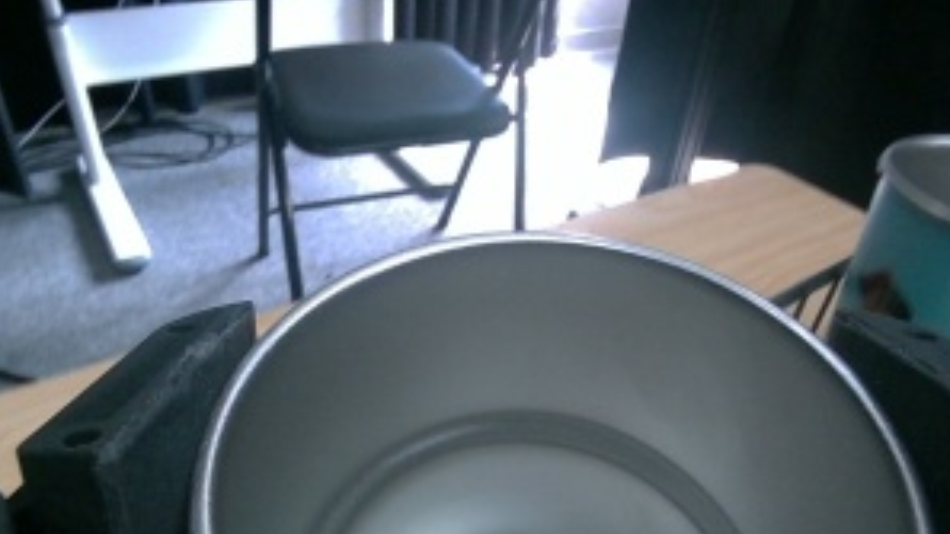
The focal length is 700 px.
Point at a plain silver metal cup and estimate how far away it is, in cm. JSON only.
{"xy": [564, 484], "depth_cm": 11.1}
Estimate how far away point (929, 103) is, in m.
1.207
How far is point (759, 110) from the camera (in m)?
1.503
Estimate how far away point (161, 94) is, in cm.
193.1
